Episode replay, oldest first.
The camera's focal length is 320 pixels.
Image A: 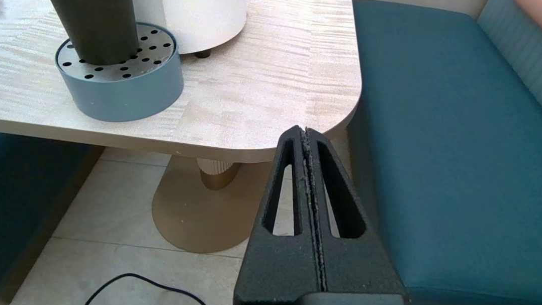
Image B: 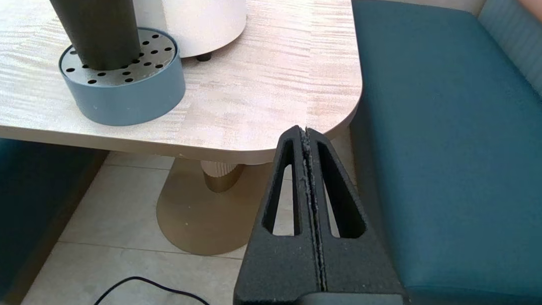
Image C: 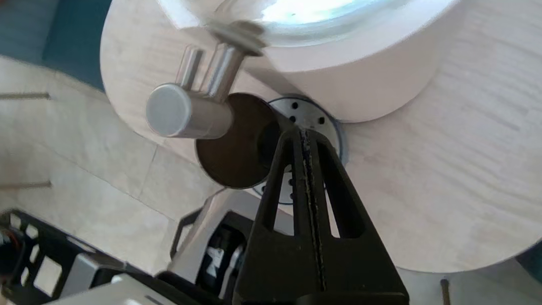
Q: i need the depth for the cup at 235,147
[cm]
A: about 25.6 cm
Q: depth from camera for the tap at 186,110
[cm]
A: about 15.0 cm
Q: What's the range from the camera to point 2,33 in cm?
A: about 88.7 cm
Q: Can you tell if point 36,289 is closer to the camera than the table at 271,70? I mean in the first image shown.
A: no
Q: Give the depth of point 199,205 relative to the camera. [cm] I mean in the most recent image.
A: about 136.6 cm
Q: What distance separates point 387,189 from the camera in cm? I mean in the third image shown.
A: about 36.5 cm
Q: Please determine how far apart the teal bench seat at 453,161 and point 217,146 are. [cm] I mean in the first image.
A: about 63.0 cm
